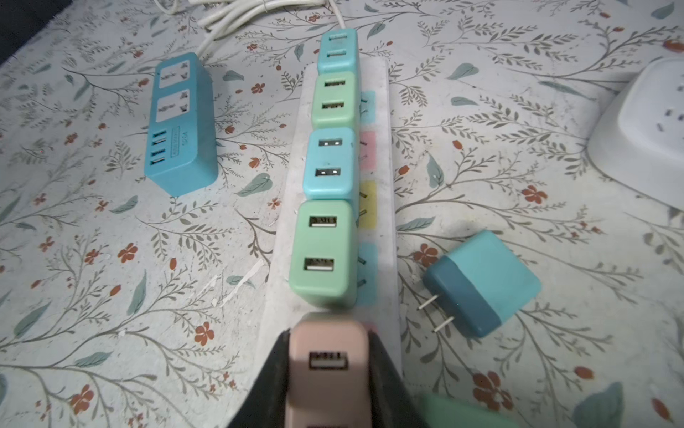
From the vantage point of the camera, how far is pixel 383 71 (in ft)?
0.690

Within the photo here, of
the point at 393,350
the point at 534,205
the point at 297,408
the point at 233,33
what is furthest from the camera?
the point at 233,33

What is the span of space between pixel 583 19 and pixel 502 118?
0.504 feet

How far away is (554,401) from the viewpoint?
12.6 cm

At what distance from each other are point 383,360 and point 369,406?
13 mm

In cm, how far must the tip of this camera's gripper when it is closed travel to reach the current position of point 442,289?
7.7

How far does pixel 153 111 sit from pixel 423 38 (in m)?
0.295

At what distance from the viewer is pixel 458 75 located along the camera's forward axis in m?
0.236

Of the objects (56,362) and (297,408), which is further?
(56,362)

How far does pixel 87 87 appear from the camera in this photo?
1.100ft

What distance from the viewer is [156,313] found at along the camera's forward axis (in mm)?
180

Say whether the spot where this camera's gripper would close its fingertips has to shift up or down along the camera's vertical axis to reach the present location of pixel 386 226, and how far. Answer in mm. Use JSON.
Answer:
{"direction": "up", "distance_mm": 40}

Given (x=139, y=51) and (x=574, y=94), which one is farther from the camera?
(x=139, y=51)

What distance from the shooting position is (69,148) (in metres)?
0.283

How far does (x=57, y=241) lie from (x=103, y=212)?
0.046 meters

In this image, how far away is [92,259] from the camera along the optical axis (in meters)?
0.210

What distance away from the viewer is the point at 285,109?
0.835 ft

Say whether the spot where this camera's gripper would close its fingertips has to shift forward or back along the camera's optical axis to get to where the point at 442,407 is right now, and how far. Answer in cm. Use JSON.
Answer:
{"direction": "forward", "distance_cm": 1.8}

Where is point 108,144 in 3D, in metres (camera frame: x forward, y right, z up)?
(0.275, -0.253, 0.068)

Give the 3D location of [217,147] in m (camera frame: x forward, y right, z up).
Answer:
(0.245, -0.114, 0.058)

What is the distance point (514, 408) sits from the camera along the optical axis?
0.416 ft

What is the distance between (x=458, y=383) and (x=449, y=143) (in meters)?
0.163

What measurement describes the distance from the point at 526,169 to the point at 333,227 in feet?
0.562

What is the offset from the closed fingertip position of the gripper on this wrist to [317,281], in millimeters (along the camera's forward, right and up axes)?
(2, -4, 23)

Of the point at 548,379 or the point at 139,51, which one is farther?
the point at 139,51

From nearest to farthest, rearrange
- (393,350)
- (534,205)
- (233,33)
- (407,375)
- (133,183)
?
(393,350), (407,375), (534,205), (133,183), (233,33)

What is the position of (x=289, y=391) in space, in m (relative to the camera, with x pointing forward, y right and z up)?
(0.076, -0.013, -0.055)
